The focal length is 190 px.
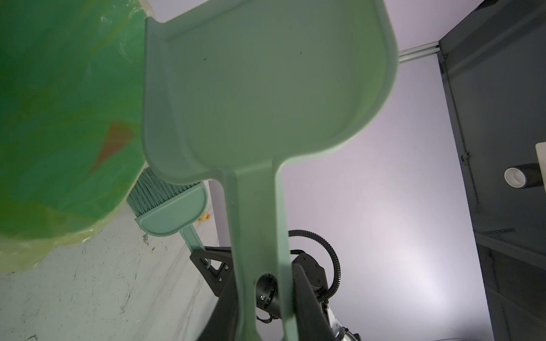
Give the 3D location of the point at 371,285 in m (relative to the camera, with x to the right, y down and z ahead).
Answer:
(0.410, 0.435, 0.758)

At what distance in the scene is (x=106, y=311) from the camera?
343 mm

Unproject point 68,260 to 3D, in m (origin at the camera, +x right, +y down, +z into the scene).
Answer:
(-0.316, 0.137, 0.304)

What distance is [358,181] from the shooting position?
756 mm

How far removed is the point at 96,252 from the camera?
345 mm

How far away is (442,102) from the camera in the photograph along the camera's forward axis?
70.5 cm

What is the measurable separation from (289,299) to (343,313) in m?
0.922

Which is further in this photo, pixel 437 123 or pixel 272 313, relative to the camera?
pixel 437 123

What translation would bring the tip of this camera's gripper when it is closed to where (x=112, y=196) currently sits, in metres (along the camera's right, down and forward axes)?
(-0.107, -0.032, 0.039)

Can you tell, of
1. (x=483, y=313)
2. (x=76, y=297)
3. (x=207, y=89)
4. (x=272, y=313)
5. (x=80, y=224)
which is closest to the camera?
(x=272, y=313)

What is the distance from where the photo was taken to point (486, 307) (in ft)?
2.295

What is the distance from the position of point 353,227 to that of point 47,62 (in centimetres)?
86.4

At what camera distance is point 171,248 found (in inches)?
20.69

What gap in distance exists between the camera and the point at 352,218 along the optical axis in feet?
2.502

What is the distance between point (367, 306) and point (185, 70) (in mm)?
969

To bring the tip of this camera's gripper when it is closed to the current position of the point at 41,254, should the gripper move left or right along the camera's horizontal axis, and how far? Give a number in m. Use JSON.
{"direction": "left", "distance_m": 0.104}

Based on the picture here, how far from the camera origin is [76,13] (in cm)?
18.0

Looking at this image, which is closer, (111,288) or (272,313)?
(272,313)

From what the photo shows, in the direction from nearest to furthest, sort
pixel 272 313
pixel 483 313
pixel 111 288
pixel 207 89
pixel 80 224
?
pixel 272 313 → pixel 80 224 → pixel 207 89 → pixel 111 288 → pixel 483 313

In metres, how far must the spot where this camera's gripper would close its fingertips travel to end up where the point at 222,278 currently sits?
0.276

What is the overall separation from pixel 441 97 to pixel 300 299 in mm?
940

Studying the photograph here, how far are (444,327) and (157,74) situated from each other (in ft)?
3.731

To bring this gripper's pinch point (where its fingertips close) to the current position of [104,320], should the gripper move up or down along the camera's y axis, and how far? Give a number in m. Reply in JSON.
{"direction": "down", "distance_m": 0.200}

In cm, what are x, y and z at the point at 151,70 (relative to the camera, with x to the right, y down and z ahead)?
(-8.4, -6.6, 13.9)

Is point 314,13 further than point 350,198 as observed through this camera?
No

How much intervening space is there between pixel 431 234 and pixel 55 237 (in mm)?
969

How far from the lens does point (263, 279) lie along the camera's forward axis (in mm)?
78
